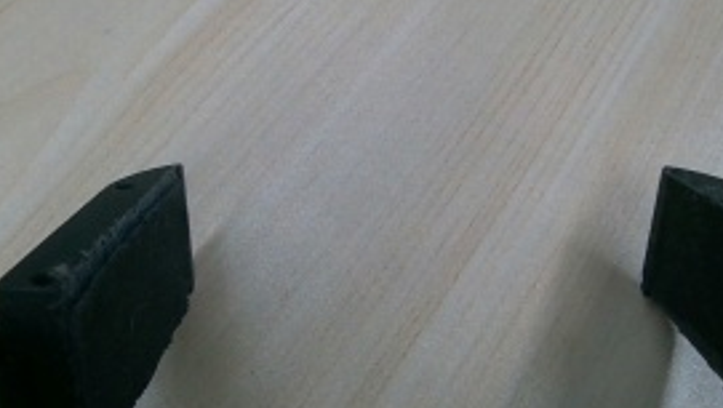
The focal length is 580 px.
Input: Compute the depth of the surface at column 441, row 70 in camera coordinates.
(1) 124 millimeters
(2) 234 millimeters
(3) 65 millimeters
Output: 1
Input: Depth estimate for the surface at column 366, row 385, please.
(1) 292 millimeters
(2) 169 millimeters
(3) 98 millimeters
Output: 3
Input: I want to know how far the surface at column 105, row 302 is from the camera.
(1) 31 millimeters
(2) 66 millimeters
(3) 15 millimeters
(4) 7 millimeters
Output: 2
